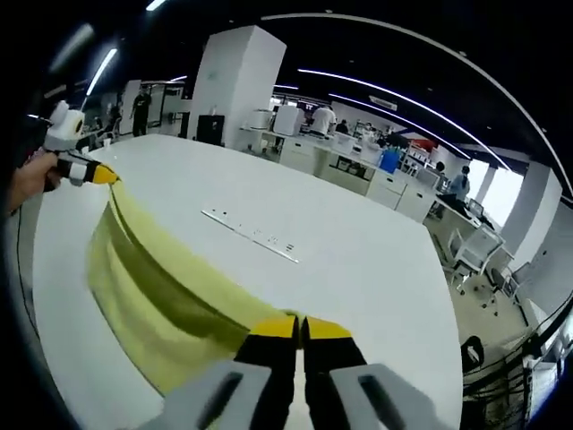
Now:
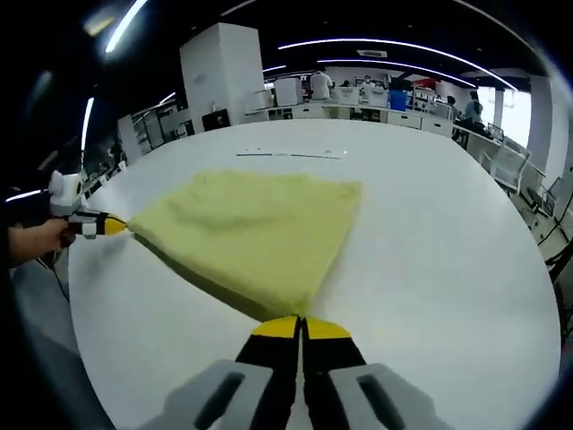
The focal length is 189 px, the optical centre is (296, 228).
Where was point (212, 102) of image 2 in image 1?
[214, 105]
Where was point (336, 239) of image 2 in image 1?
hidden
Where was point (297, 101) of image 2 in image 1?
[293, 133]
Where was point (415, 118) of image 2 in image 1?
[400, 184]
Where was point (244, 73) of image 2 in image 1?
[256, 85]
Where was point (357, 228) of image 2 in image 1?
hidden
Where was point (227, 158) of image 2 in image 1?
[194, 209]
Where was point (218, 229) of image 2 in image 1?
[169, 342]
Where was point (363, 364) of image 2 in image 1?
on the gripper
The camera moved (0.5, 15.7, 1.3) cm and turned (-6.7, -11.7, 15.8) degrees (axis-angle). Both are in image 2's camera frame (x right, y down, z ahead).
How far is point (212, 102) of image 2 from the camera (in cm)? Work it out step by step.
Same point in image 1: (214, 105)
Lens distortion: too large to triangulate
Estimated depth ≈ 217.1 cm
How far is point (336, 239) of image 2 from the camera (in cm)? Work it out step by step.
Same point in image 1: hidden, so can't triangulate
Estimated depth ≈ 18.1 cm
